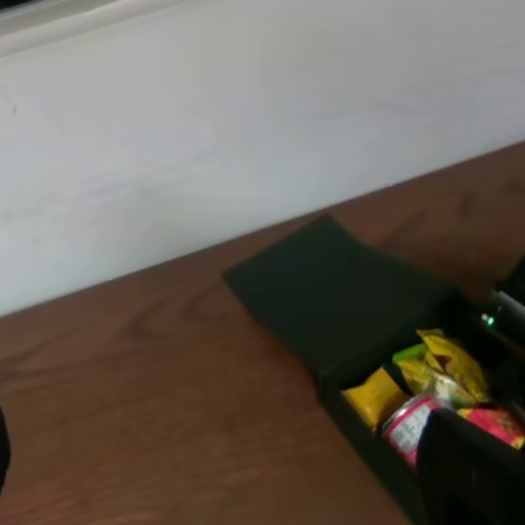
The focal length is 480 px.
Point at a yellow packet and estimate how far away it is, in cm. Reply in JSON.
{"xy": [375, 398], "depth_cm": 54.0}
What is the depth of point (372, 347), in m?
0.543
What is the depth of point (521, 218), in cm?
69.4
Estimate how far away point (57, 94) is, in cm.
56.6
